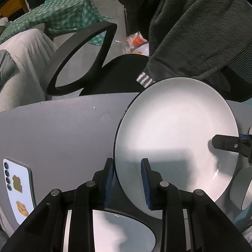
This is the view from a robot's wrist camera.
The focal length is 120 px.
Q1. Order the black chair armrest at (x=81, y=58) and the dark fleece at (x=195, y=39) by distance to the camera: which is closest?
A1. dark fleece

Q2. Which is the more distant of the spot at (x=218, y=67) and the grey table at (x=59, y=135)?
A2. spot at (x=218, y=67)

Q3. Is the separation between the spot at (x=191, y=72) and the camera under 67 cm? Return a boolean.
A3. True

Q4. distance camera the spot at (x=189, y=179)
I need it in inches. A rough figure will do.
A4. 5

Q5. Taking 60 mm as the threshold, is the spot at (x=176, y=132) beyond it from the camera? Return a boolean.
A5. True

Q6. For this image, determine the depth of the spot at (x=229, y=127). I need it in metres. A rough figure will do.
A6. 0.12

